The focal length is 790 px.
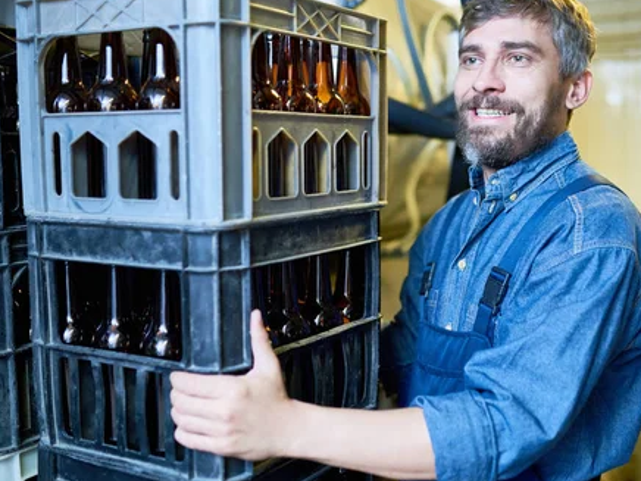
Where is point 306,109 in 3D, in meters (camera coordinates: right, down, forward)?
(-0.03, -0.25, 1.48)

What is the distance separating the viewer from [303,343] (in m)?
1.32

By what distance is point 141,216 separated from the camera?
1187mm

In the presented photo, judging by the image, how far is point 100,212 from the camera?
4.03ft

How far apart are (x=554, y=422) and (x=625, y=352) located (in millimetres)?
336

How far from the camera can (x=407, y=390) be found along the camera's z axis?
5.80ft

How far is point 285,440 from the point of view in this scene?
1.19 m

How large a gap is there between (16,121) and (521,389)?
1.08m

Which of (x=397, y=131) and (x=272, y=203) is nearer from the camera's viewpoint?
(x=272, y=203)

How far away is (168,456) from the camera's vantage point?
1.23m

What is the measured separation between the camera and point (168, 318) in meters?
1.30

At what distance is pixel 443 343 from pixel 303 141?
1.72ft

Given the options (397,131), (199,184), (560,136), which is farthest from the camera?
(397,131)

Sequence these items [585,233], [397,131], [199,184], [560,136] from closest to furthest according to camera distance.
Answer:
[199,184] → [585,233] → [560,136] → [397,131]

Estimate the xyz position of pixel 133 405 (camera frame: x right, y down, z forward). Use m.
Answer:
(-0.31, 0.27, 1.29)

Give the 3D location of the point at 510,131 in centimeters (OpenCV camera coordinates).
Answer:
(38, -22, 156)

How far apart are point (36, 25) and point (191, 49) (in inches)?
12.7

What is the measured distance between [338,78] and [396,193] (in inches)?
55.9

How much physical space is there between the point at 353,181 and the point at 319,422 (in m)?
0.49

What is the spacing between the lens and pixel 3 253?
152 cm

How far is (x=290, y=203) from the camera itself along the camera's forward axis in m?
1.28

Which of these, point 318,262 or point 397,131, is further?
point 397,131

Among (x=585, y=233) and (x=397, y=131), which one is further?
(x=397, y=131)
